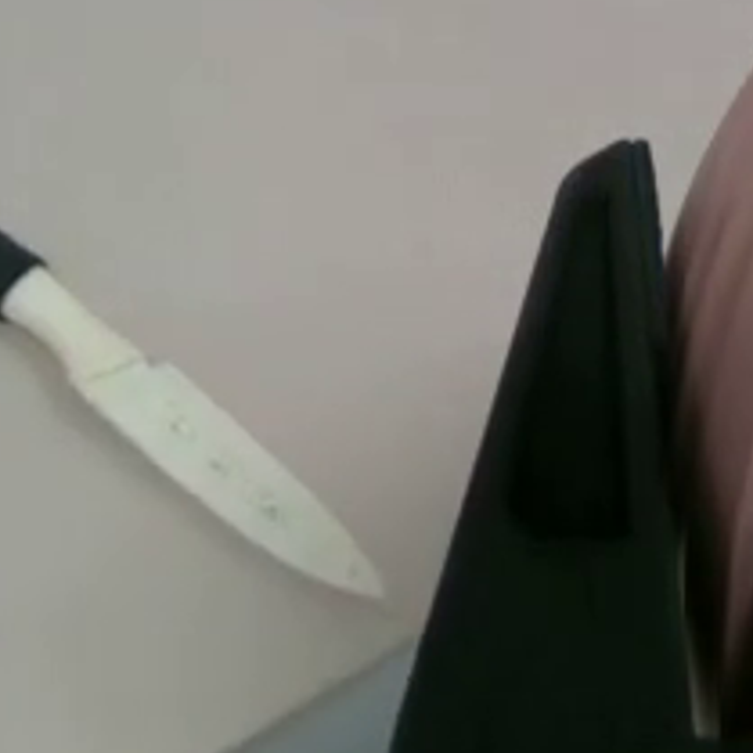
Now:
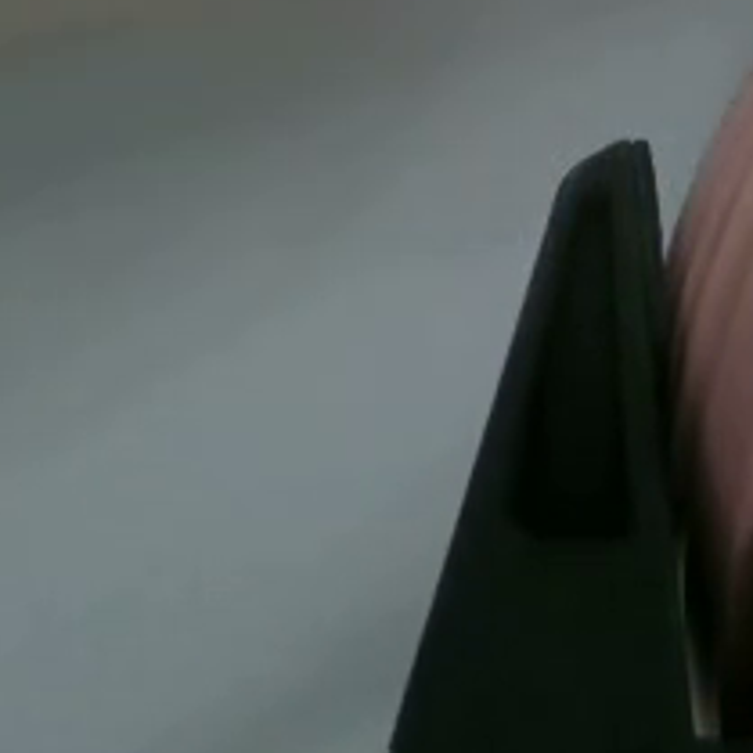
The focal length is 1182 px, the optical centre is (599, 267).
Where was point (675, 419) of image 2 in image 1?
on the gripper
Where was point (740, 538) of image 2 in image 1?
on the gripper
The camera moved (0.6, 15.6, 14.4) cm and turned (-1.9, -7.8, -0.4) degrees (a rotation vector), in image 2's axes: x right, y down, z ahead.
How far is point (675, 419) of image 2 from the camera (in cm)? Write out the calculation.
In image 1: it moves with the camera, so can't triangulate
Depth by eye ≈ 8.9 cm
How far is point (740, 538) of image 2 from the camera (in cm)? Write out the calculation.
In image 1: it moves with the camera, so can't triangulate
Depth by eye ≈ 7.9 cm
